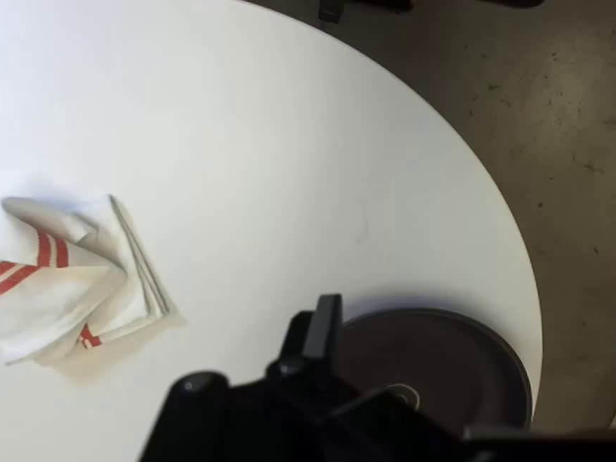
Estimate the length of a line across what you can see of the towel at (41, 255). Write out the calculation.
Physical size ~ 15.9 cm
Edges: (13, 196), (87, 349)
Size in the image = sqrt((87 - 13)**2 + (349 - 196)**2) = 170 px
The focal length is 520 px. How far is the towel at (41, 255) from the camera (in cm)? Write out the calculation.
Depth = focal length * physical size / size in the image = 520 * 15.9 / 170 = 48.6 cm
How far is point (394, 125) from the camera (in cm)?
52.5
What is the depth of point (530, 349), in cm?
64.5
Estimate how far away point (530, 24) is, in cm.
125.7
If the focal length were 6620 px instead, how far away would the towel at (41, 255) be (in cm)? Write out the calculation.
Depth = focal length * physical size / size in the image = 6620 * 15.9 / 170 = 619.2 cm
